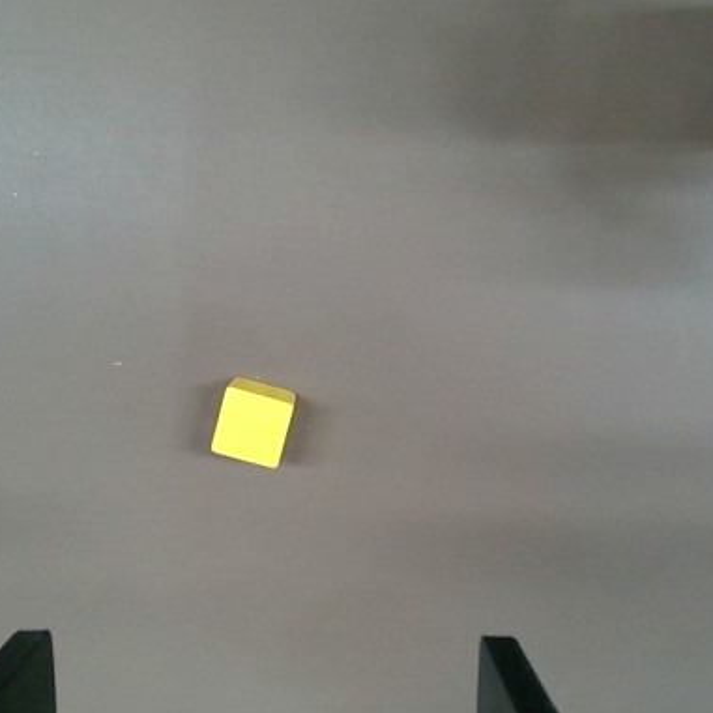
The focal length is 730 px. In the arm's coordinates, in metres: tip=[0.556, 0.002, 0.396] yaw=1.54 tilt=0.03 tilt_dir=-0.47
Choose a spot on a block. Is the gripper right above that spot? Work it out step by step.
Block: at (253, 423)
Where the gripper would land: (308, 394)
Gap right in the picture ~ -0.038 m
Gap up in the picture ~ -0.014 m
Picture right, in the arm's axes = (cos(yaw), sin(yaw)) = (cos(1.54), sin(1.54)) = (0.031, 1.000)
Picture up, in the arm's axes = (-sin(yaw), cos(yaw)) = (-1.000, 0.031)
Move = gap right * picture right + gap up * picture up = -0.038 * (0.031, 1.000) + (-0.014) * (-1.000, 0.031) = (0.013, -0.038) m
Goal = tip + move = (0.556, 0.002) + (0.013, -0.038) = (0.569, -0.036) m
Distance to move = sqrt(0.013**2 + (-0.038)**2) = 0.040 m
Lined up (within 0.02 m)? 0.040 >= 0.02, so no
